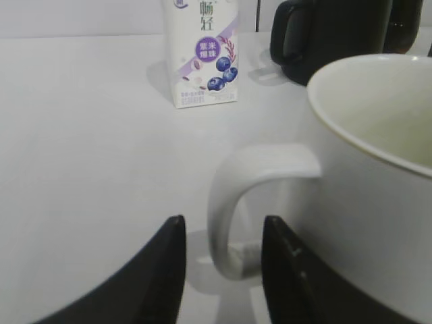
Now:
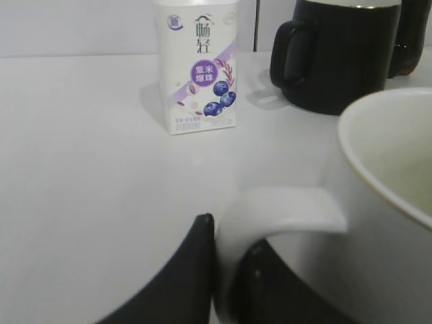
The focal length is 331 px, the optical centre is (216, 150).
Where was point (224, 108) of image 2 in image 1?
[226, 83]
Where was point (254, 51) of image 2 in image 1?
[256, 31]
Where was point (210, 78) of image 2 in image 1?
[213, 54]
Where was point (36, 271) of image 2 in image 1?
[62, 221]
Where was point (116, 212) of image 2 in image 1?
[129, 174]
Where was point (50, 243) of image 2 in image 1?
[72, 198]
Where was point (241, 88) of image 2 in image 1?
[243, 65]
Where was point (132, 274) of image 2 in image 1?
[146, 223]
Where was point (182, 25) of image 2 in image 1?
[187, 4]
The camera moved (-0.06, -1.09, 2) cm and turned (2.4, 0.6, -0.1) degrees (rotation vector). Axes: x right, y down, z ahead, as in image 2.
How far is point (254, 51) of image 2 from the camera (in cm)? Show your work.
In image 1: (256, 31)
Lens distortion: small
Corrected for the turn = (256, 31) rotated by (-2.4, -0.6, 0.1) degrees = (252, 47)
Shift in y = 47 - 51 = -4 px, too small to triangulate
Depth by eye: about 42.6 cm
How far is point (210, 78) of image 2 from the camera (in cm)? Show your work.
In image 1: (213, 54)
Lens distortion: small
Corrected for the turn = (213, 54) rotated by (-2.4, -0.6, 0.1) degrees = (210, 69)
Shift in y = 69 - 78 = -9 px, too small to triangulate
Depth by eye: about 23.4 cm
